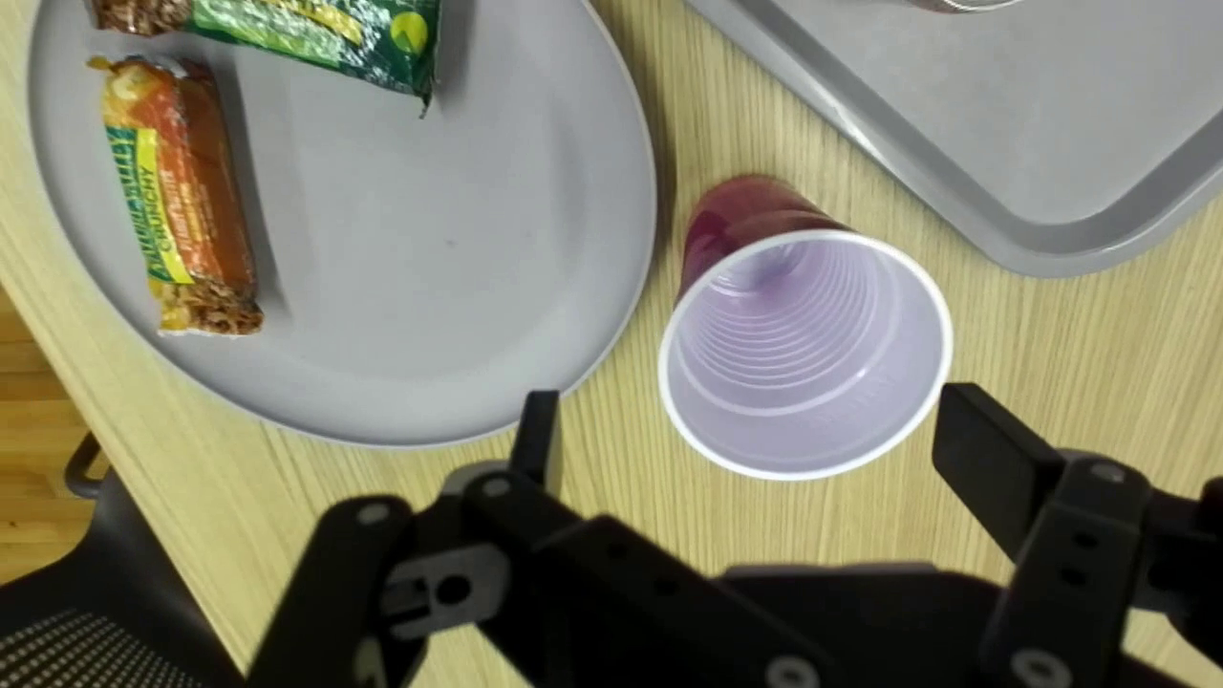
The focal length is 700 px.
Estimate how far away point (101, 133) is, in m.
0.299
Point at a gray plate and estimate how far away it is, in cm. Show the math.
Location: (421, 257)
Edges: (60, 224), (654, 224)
Size in the image = 654 - 60 = 594 px
Real size ~ 26.2 cm
Distance = focal length * real size / size in the image = 700 * 26.2 / 594 = 30.9 cm
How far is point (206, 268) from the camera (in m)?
0.300
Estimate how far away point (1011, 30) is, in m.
0.278
